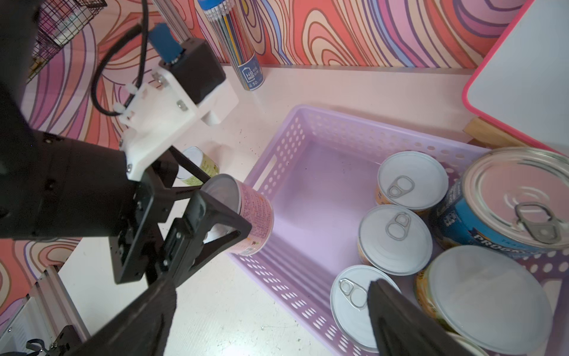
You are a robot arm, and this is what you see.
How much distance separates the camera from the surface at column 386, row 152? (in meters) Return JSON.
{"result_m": 0.311}
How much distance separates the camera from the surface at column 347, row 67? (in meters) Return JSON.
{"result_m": 0.482}
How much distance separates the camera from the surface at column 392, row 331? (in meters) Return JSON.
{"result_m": 0.079}
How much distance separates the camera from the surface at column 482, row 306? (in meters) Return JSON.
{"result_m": 0.170}
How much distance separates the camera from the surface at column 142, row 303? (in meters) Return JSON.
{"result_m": 0.076}
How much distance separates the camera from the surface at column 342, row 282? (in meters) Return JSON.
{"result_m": 0.234}
